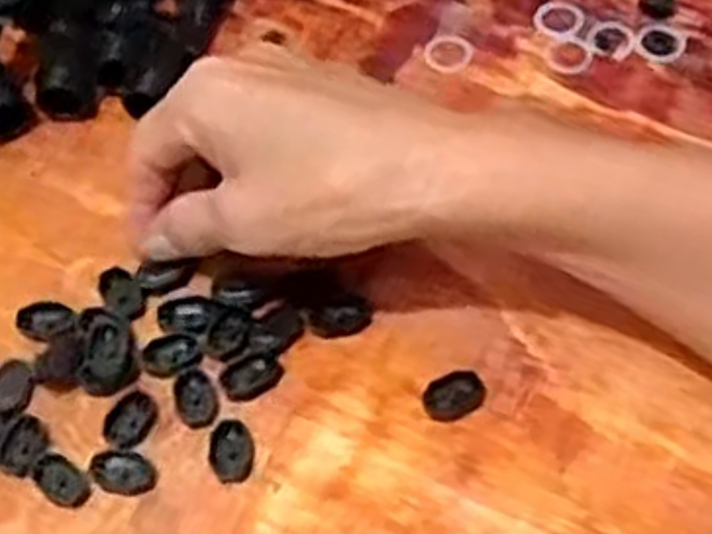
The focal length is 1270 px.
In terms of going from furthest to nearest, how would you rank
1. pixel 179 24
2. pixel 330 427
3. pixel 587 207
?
pixel 179 24, pixel 330 427, pixel 587 207

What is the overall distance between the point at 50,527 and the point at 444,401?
14.3 cm

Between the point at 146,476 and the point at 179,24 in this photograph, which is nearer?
the point at 146,476

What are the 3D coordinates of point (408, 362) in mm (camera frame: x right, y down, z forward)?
(19, 34, 458)

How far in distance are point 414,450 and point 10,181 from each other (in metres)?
0.207

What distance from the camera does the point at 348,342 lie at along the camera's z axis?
0.467 metres

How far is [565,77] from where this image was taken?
0.532m

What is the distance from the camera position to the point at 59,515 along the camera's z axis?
43.5 cm

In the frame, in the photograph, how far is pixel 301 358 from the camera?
466mm

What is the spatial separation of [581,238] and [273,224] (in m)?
0.100

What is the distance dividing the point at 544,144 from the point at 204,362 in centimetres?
14.6

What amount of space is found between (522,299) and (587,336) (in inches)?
1.08

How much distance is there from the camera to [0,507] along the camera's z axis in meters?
0.438

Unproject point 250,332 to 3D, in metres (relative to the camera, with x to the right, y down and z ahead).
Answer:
(-0.039, 0.024, 0.466)

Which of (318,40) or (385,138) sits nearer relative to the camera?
(385,138)

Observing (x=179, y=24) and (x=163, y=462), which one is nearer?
(x=163, y=462)

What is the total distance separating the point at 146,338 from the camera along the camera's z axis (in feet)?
1.532

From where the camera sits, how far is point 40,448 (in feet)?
1.465

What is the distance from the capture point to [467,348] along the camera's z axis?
0.462 m

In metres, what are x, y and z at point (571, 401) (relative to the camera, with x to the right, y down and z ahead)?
(0.076, 0.047, 0.448)

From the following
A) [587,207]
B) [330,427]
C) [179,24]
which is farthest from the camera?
[179,24]

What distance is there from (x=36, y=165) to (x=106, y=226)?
49 millimetres

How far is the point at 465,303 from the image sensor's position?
0.474 meters
